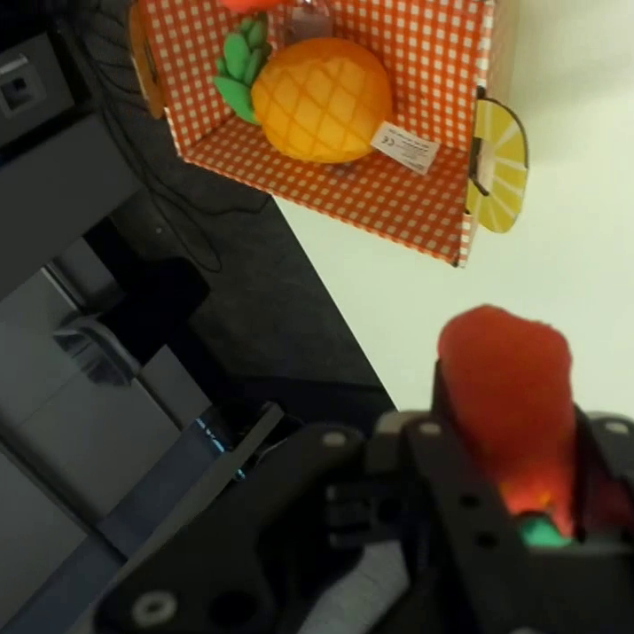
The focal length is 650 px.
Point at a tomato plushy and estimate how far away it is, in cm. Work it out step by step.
Location: (502, 359)
Opposite edges: (456, 425), (575, 416)
Size in the image = sqrt((575 - 456)^2 + (425 - 416)^2) = 119 px
True size: about 2.6 cm
Depth = focal length * true size / size in the image = 650 * 2.6 / 119 = 14.2 cm
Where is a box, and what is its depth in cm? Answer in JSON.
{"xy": [429, 53], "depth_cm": 44.6}
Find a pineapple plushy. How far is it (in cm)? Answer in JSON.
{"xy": [324, 102], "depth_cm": 44.2}
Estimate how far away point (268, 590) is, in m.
0.094
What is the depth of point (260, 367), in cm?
294.9
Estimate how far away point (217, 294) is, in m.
2.715
